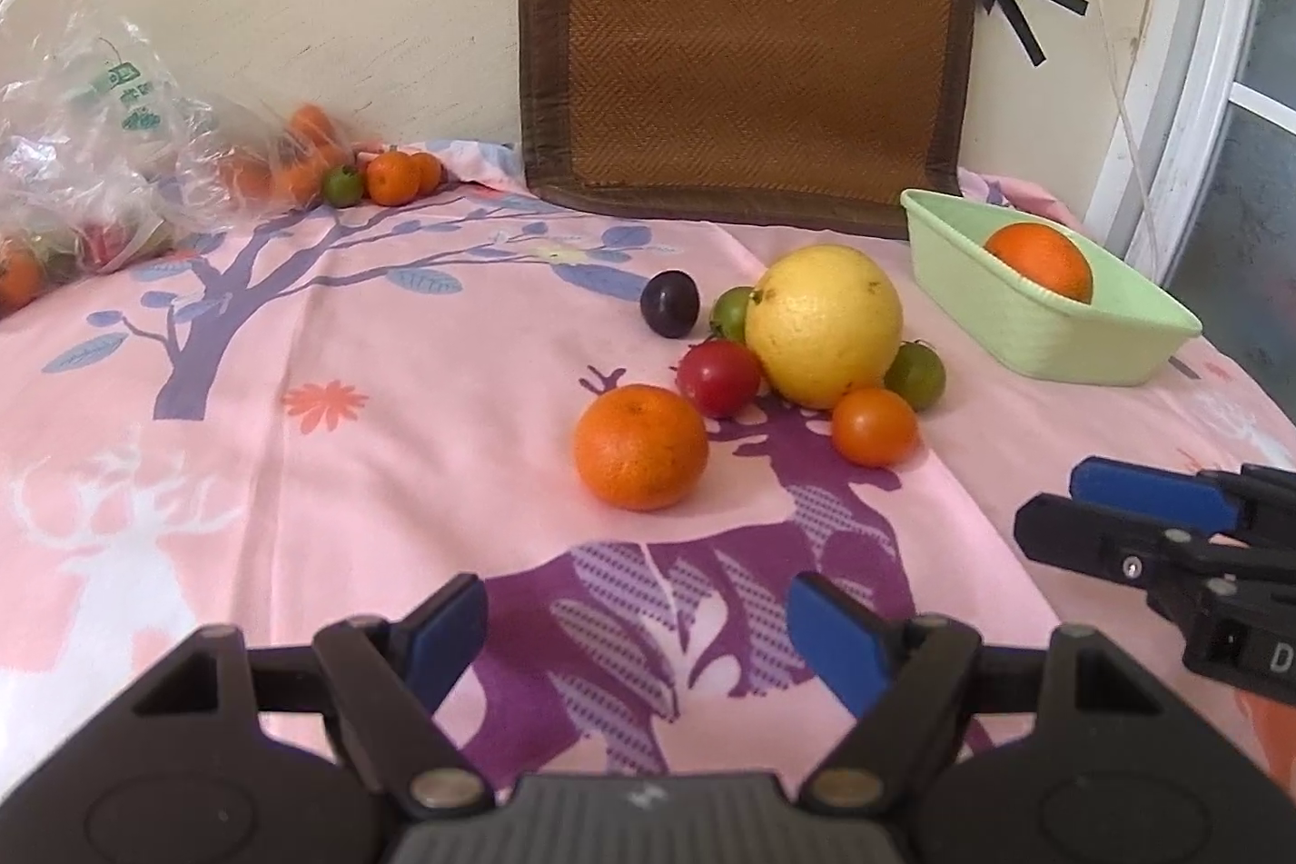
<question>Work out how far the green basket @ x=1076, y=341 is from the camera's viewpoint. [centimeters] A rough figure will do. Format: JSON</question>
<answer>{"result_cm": 30}</answer>
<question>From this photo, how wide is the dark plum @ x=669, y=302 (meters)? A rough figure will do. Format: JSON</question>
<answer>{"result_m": 0.03}</answer>
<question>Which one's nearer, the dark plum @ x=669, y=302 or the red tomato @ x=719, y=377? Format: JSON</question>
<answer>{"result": "red tomato"}</answer>
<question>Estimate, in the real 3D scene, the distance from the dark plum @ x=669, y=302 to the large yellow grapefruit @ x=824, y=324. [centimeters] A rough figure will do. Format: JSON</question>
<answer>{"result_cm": 8}</answer>
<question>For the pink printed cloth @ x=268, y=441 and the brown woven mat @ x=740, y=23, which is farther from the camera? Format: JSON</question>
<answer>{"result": "brown woven mat"}</answer>
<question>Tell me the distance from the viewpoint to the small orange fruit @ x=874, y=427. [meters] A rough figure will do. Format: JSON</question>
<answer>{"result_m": 0.23}</answer>
